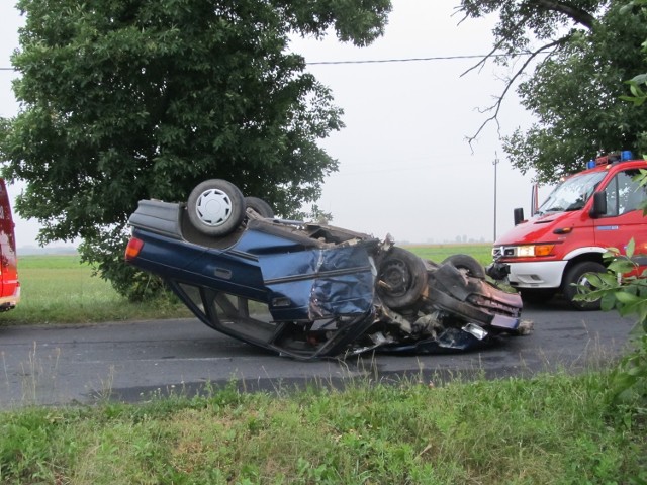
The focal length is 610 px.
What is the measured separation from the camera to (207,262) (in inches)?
246

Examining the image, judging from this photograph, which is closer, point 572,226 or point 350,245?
point 350,245

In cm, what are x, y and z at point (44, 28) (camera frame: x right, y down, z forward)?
(-444, -341, 977)

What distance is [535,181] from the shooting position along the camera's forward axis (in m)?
15.9

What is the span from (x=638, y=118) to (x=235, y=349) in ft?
29.3

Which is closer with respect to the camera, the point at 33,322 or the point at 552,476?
the point at 552,476

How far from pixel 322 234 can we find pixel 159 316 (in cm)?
484

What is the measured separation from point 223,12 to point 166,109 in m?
1.91

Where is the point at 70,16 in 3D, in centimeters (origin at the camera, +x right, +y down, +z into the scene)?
(-397, -354, 962)

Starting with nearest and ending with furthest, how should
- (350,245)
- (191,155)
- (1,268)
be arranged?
(350,245) → (1,268) → (191,155)

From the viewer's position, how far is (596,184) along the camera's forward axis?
372 inches

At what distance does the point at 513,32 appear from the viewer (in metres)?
16.4

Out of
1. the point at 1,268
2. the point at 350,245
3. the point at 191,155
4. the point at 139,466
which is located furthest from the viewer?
the point at 191,155

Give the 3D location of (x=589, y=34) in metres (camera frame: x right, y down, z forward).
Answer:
(5.55, -4.32, 12.77)

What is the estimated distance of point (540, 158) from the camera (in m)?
14.5

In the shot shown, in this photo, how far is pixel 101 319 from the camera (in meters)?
10.0

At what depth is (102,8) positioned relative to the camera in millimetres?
9773

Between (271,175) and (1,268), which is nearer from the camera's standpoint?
(1,268)

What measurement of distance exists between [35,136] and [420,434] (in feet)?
27.5

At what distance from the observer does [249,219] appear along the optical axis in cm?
641

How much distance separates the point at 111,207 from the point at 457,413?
7.88m

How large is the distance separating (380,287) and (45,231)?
714 centimetres

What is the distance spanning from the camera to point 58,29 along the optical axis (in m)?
9.68
